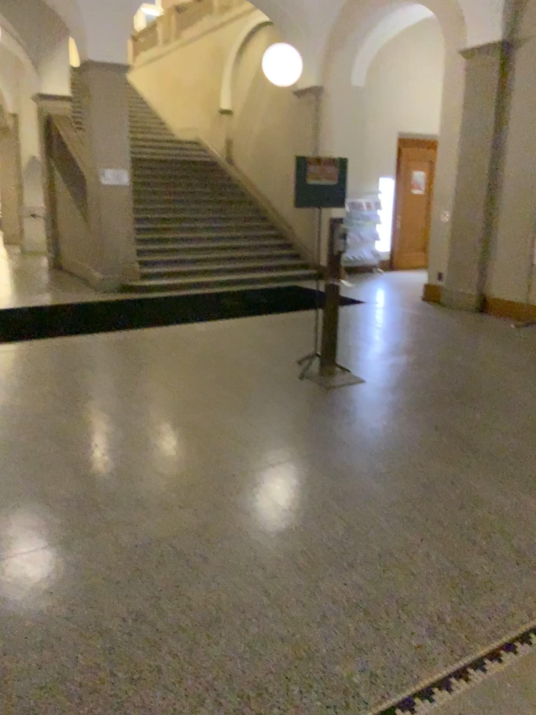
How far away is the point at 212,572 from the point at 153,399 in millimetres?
2272

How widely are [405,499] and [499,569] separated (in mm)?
658

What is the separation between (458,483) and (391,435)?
715 millimetres

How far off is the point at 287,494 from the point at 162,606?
3.43 ft

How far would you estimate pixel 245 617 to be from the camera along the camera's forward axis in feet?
7.31

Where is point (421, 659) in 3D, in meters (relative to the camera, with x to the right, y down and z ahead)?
(0.53, 1.06, 2.04)

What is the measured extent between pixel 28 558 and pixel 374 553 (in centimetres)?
151

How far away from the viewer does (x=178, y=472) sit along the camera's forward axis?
3.40 meters

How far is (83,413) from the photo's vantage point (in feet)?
14.0

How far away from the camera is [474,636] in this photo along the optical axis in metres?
2.15

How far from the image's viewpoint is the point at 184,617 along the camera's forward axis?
87.5 inches

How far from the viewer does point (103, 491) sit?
124 inches

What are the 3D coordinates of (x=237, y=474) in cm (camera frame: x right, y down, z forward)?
(-17, 71, 338)

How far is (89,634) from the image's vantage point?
2127 mm

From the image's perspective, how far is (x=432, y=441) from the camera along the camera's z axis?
3.88 meters

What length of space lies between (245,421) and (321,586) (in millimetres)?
1860

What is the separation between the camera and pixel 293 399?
15.2 feet

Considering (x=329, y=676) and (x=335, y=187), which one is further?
(x=335, y=187)

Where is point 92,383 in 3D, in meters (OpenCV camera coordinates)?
(-1.46, 0.28, 4.98)
